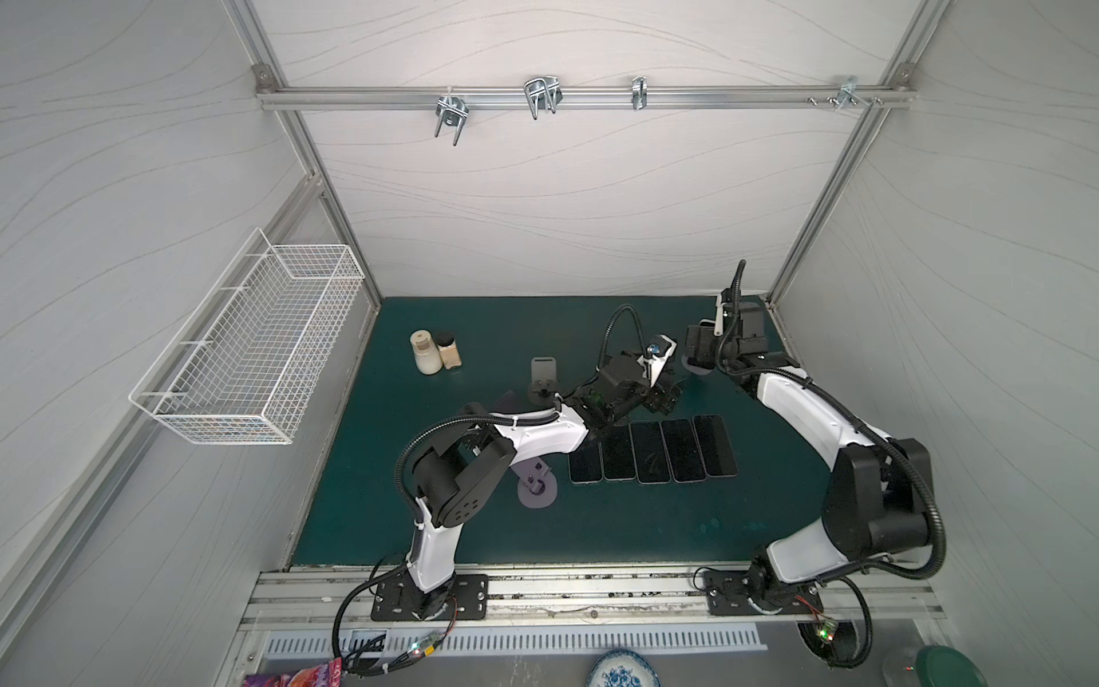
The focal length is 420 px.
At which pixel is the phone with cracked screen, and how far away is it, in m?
(680, 437), 0.953 m
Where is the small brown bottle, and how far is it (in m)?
(447, 345), 1.010 m
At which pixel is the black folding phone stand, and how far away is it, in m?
(613, 372), 0.676 m
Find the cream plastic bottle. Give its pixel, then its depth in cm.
(429, 360), 105.3 cm
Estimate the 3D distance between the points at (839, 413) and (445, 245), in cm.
95.8
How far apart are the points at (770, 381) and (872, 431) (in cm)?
14.2
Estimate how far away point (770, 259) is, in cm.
118.1
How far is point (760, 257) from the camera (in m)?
1.175
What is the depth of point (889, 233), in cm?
85.9
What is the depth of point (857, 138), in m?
0.899
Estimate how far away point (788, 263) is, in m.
1.166
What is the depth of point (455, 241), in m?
1.109
